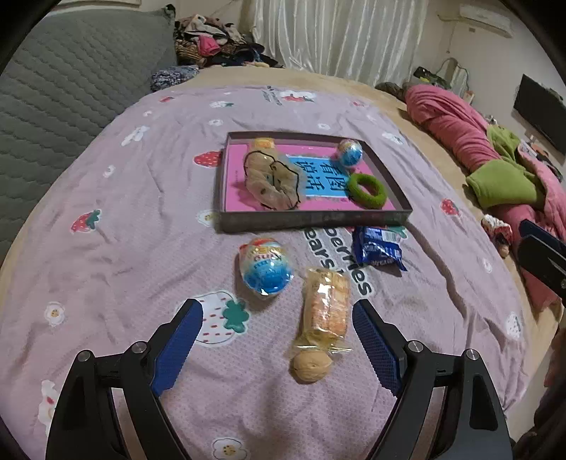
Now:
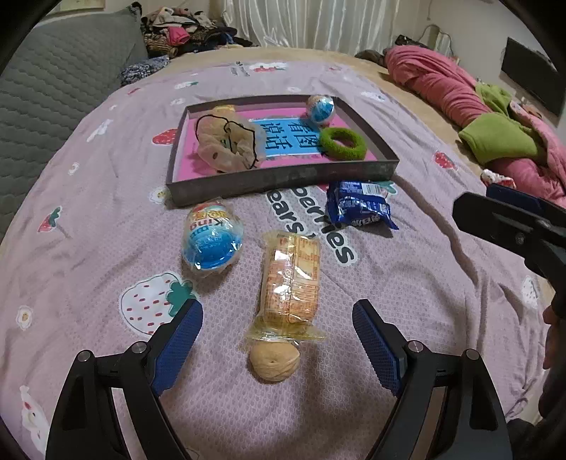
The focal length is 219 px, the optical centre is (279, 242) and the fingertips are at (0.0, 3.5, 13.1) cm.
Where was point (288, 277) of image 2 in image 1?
[328, 304]
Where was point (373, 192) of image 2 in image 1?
[390, 239]
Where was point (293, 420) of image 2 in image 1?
[324, 411]
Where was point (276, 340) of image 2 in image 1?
[315, 350]
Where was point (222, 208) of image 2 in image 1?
[279, 245]
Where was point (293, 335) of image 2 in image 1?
[328, 347]
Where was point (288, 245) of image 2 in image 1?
[327, 279]
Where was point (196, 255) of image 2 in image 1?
[259, 282]
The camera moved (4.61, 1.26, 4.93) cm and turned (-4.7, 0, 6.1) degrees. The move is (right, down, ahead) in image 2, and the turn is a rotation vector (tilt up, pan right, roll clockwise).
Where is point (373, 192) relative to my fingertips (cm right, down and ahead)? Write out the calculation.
Same point in image 1: (390, 239)
Lens distortion: too large to triangulate
Depth by eye ≈ 22.1 cm
Right of the camera ≈ 10.3 cm
Down from the camera ≈ -5.5 cm
From the fingertips = (right, down, depth) − fingertips = (10.3, -5.5, 22.1) − (0.0, 3.5, 13.1) = (10.3, -9.0, 9.0) cm
Between the fingers? no
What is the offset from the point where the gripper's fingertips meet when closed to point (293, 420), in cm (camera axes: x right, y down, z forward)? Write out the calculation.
Same point in image 1: (324, 411)
Lens distortion: too large to triangulate
Depth by eye ≈ 11.7 cm
Right of the camera ≈ 1.0 cm
Down from the camera ≈ 12.6 cm
From the fingertips = (right, down, depth) − fingertips = (1.0, 12.6, 11.7) − (0.0, 3.5, 13.1) = (1.0, 9.1, -1.4) cm
Between the fingers? no
